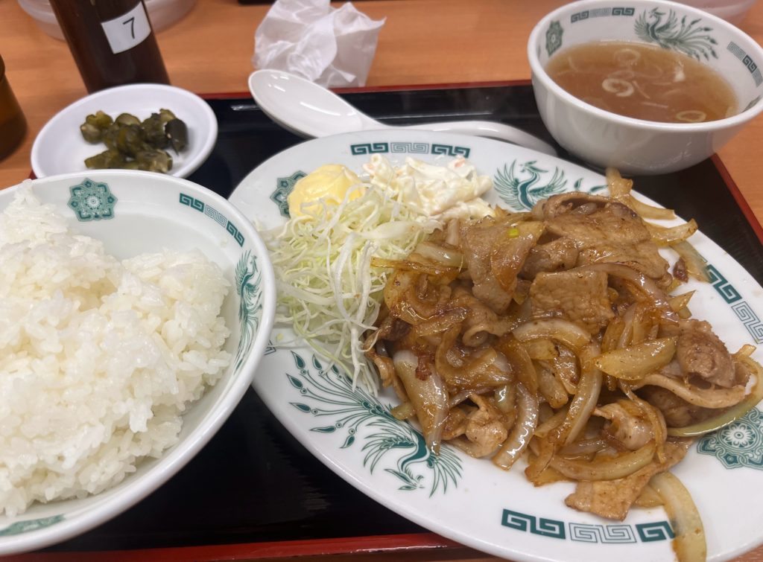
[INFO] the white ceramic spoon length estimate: 6.5in.
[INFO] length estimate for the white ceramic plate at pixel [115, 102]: 3.8in.
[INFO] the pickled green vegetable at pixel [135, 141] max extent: 2.1in.
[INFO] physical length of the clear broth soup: 3.7in.
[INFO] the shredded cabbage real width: 2.8in.
